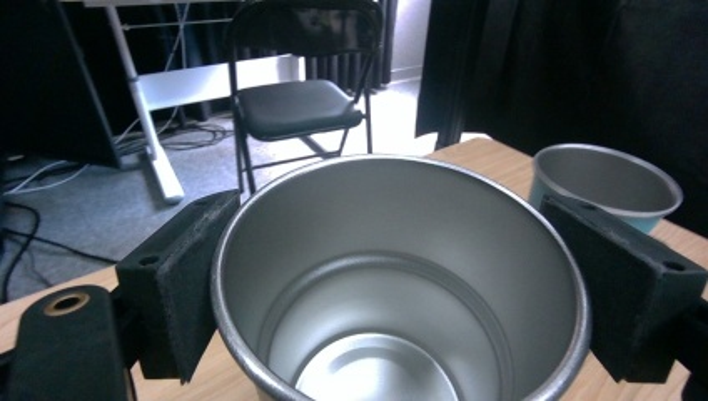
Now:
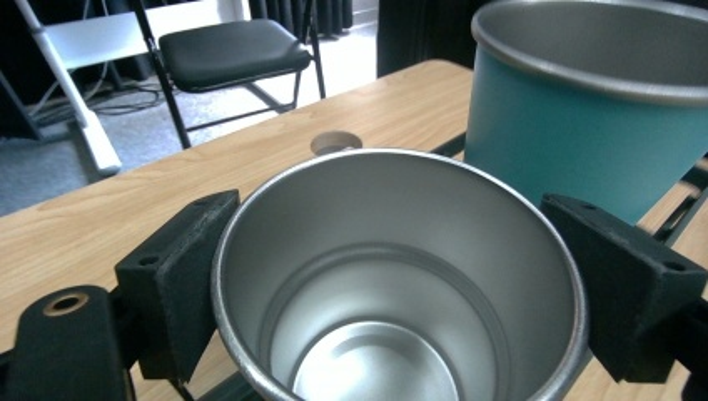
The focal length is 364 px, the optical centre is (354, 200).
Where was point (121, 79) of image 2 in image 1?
[185, 119]
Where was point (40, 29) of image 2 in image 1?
[135, 78]
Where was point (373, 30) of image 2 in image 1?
[409, 89]
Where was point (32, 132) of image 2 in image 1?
[115, 161]
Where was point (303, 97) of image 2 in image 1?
[348, 147]
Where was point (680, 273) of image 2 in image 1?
on the gripper
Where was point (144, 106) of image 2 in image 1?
[203, 143]
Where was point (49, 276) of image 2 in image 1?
hidden
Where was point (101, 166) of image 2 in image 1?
[167, 195]
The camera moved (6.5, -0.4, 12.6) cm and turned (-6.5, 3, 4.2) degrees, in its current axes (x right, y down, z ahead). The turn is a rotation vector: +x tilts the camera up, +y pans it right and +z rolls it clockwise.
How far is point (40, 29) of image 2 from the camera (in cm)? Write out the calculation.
In image 1: (135, 78)
Lens distortion: small
Corrected for the turn = (135, 78) rotated by (6.5, -3, -4.2) degrees = (87, 44)
Parallax in x = 87 - 40 = 47 px
Pixels from centre = 87 - 354 = -267 px
Depth = (focal length · move right - pixels from centre · move ahead) / parallax = (364 · 6.5 - (-267) · 12.6) / 47 = (2366 - (-3364.2)) / 47 = 5730.2 / 47 = 121.9 cm
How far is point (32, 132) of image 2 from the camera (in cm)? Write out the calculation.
In image 1: (115, 161)
Lens distortion: small
Corrected for the turn = (115, 161) rotated by (6.5, -3, -4.2) degrees = (79, 136)
Parallax in x = 79 - 32 = 47 px
Pixels from centre = 79 - 354 = -275 px
Depth = (focal length · move right - pixels from centre · move ahead) / parallax = (364 · 6.5 - (-275) · 12.6) / 47 = (2366 - (-3465)) / 47 = 5831 / 47 = 124.1 cm
